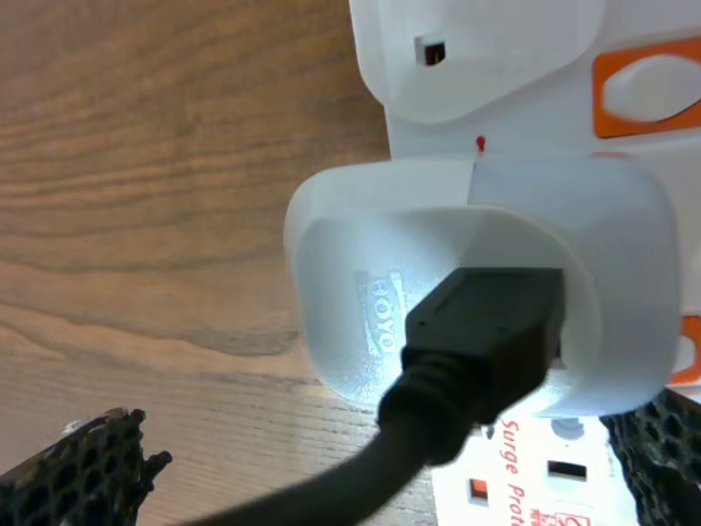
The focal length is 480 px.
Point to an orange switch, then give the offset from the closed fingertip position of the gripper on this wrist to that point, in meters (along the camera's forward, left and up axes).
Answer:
(650, 84), offset (-0.011, -0.053, 0.067)

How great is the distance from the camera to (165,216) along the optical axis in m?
0.18

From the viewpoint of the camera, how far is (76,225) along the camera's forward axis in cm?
20.1

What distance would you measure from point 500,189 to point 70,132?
0.587 feet

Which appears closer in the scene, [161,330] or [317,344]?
[317,344]

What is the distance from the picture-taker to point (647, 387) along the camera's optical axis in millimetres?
70

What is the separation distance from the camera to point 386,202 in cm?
7.8

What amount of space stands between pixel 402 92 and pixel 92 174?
143 millimetres

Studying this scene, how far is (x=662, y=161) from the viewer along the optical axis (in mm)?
87

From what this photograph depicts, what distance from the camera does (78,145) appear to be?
7.33 inches

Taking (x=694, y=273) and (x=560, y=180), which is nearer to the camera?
(x=560, y=180)

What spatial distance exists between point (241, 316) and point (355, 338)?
9.8 cm

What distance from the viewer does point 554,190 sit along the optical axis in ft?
0.23

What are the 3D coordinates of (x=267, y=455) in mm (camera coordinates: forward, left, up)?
(195, 34, -79)

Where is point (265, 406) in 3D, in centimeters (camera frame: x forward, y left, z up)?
(18.8, 3.4, -5.7)

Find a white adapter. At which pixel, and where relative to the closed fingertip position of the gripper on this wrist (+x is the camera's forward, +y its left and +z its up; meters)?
(481, 259), offset (-0.023, -0.018, 0.035)

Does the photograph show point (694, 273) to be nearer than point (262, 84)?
Yes

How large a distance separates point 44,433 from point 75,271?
12.0cm

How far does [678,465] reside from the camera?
0.07m
